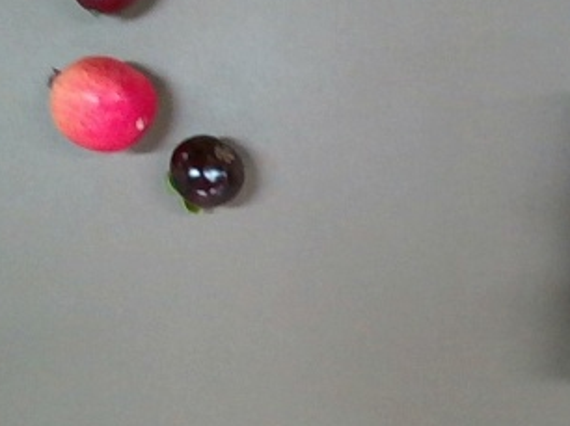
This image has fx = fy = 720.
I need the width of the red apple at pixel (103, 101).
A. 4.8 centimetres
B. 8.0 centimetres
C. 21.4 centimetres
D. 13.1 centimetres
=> B. 8.0 centimetres
